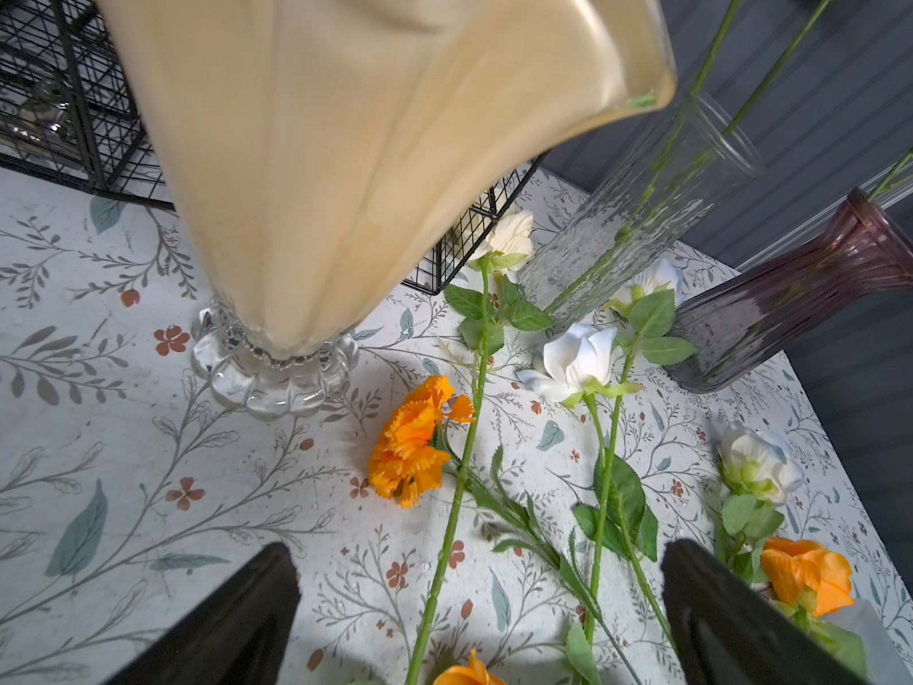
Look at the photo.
is it lined up with the orange marigold @ [405, 462] within 3.9 cm or not
Answer:
No
